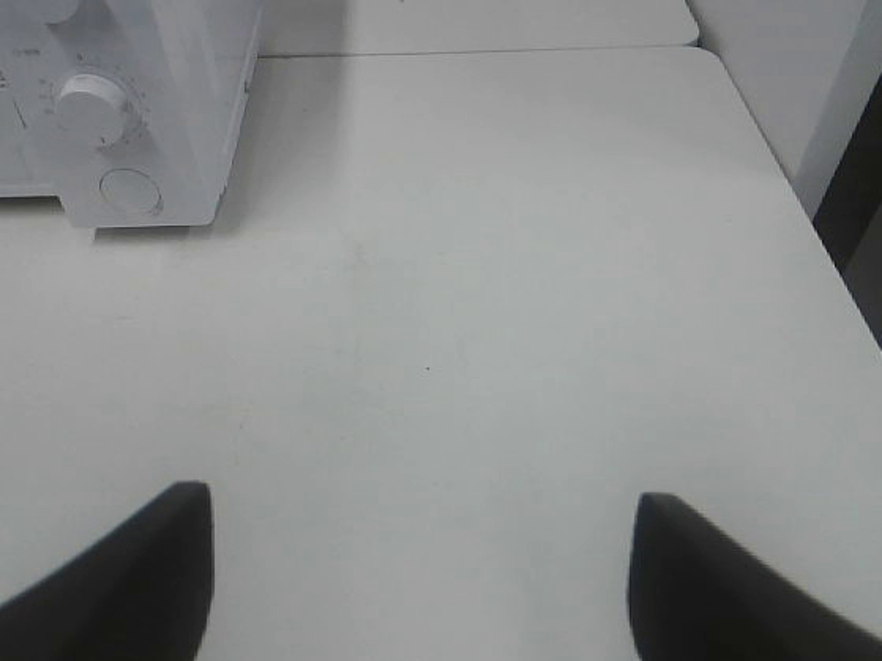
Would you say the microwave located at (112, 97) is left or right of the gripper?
left
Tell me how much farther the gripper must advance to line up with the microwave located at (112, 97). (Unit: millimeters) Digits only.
349
